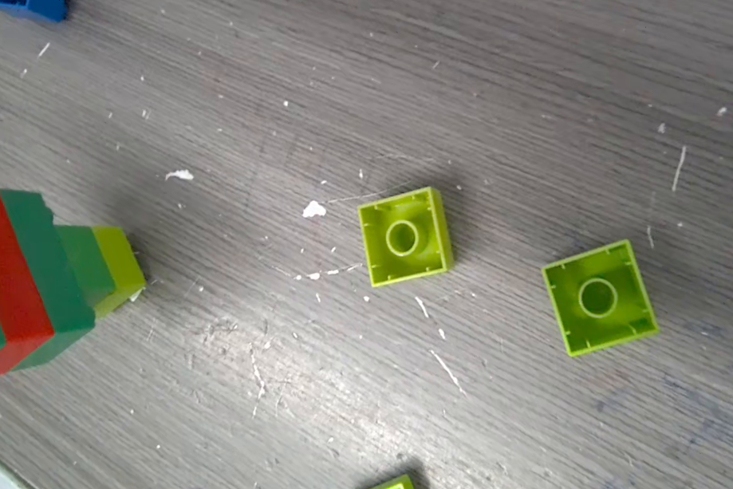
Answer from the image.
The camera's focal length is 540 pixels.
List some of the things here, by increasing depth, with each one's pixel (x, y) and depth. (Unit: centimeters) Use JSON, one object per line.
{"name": "lime green toy brick", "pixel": [600, 299], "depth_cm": 19.5}
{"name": "lime green toy brick", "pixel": [406, 236], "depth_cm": 22.2}
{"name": "lime green toy brick", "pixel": [119, 255], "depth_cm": 26.1}

